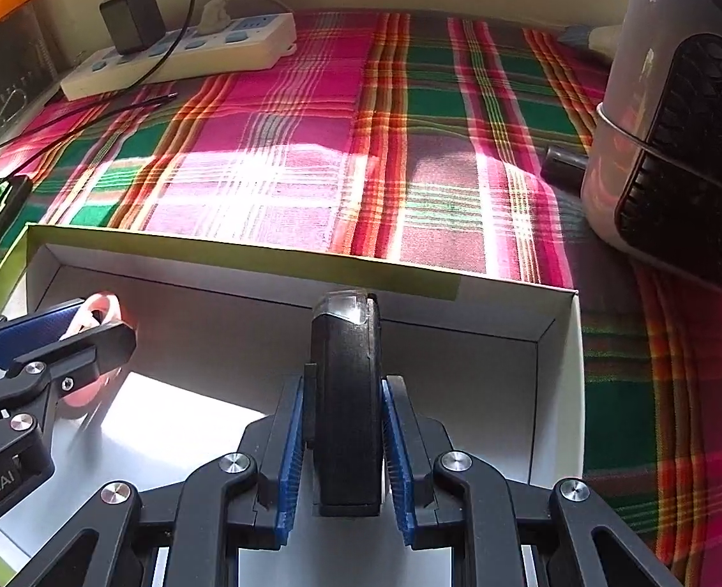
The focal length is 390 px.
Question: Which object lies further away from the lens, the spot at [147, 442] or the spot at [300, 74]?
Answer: The spot at [300, 74]

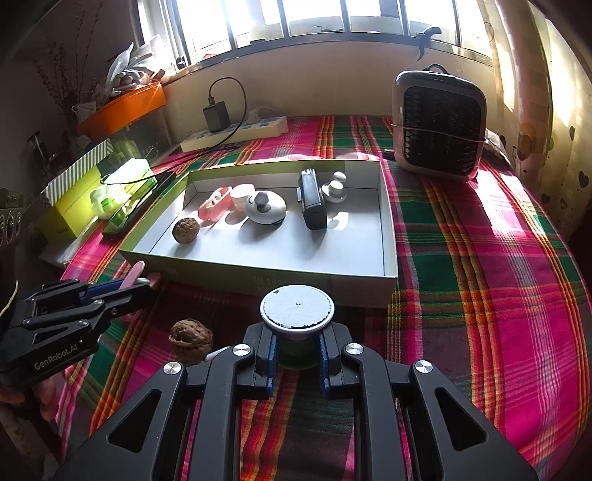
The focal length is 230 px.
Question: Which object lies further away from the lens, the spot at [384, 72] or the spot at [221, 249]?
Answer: The spot at [384, 72]

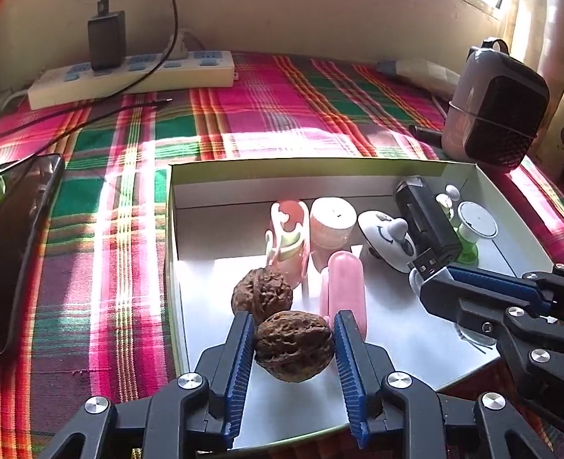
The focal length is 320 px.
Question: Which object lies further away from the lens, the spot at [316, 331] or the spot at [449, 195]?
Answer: The spot at [449, 195]

